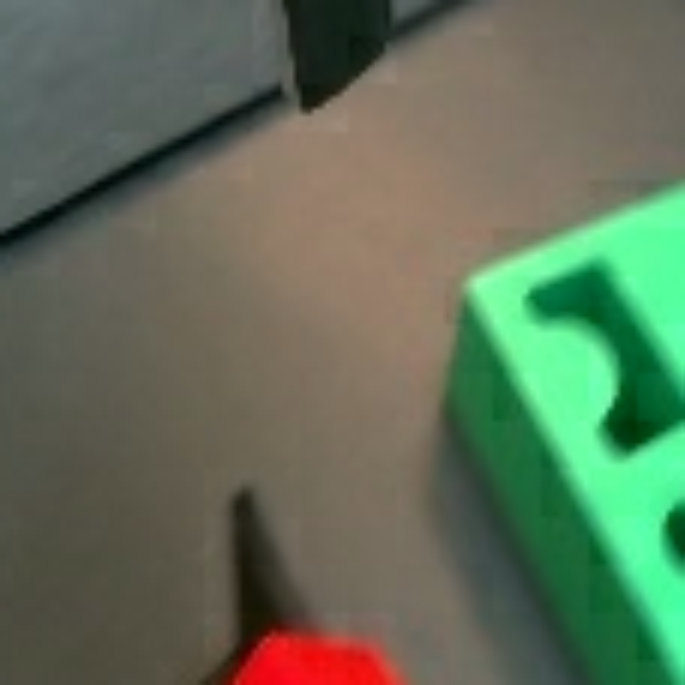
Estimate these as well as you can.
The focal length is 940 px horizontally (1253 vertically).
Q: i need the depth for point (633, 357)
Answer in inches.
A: 13.7 in.
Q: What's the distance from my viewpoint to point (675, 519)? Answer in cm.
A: Around 30.7 cm.
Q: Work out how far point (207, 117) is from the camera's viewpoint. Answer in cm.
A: Close to 43.4 cm.
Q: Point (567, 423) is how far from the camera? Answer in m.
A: Roughly 0.312 m.
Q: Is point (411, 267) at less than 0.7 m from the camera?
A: yes
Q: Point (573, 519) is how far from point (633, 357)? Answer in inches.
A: It comes to 2.6 in.
